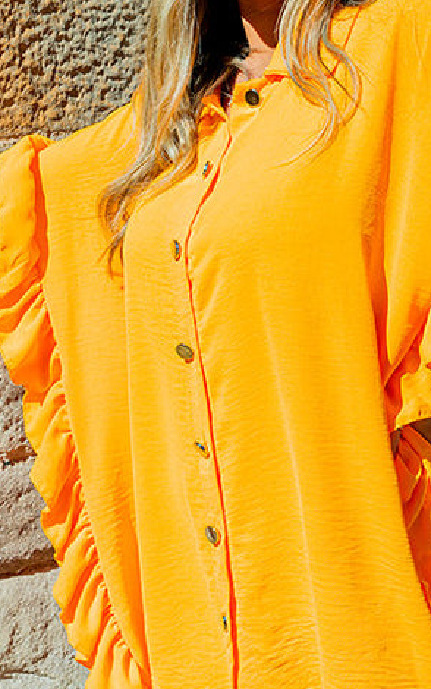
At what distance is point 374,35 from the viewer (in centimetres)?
185

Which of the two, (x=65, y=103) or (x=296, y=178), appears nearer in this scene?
(x=296, y=178)

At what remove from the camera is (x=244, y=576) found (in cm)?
193

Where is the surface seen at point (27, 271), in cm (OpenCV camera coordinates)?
(-27, -10, 210)

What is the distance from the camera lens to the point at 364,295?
6.09ft

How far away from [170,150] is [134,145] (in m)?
0.11

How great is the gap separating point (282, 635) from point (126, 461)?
0.35 m

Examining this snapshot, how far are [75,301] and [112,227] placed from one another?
5.0 inches

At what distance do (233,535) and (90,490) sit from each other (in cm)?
29

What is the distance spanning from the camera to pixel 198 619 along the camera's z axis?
1991 mm

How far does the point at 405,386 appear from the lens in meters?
1.93

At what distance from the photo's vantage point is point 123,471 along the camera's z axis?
2123mm

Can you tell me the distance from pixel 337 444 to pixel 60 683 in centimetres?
75

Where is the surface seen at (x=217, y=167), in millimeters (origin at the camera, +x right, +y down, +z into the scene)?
(3, -230, 1907)

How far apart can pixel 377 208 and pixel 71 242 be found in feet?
1.51

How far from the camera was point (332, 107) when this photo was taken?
5.98ft

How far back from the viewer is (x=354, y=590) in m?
1.88

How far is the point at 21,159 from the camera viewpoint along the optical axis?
6.81ft

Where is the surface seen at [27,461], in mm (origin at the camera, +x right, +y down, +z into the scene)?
(-295, 182, 2306)
